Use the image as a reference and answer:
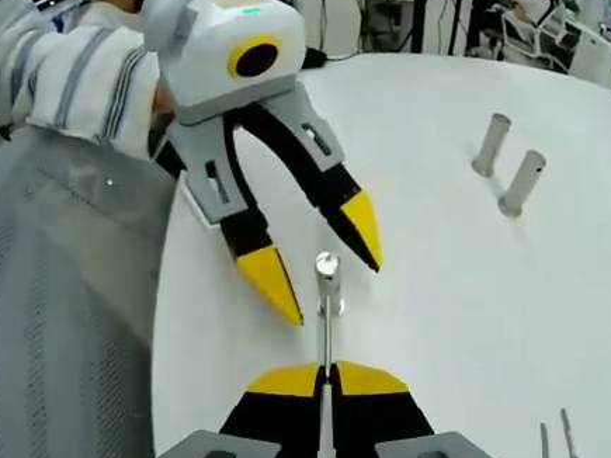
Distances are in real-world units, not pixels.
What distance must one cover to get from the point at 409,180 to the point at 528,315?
0.519 feet

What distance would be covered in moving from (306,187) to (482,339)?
158mm

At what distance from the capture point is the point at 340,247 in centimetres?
22.4

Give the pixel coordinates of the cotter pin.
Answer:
(326,336)

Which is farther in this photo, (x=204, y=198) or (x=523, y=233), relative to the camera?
(x=523, y=233)

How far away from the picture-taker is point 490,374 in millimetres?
152

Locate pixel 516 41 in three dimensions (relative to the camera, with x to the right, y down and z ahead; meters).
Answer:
(1.556, -1.426, 1.479)

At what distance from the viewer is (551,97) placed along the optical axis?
1.211 feet

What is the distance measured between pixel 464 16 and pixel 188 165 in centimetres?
218.5

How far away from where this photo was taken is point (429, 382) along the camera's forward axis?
15.7 cm

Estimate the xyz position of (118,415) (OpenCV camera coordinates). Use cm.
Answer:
(-14.5, 14.0, 16.1)

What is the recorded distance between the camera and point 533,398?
13.3 cm

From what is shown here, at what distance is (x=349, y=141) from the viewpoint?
301mm

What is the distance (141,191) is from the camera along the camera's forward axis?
0.828 ft

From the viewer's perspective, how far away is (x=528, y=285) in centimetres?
18.4

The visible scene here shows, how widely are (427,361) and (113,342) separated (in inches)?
9.02

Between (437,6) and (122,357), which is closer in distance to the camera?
(122,357)

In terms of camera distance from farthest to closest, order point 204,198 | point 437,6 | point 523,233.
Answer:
point 437,6, point 523,233, point 204,198
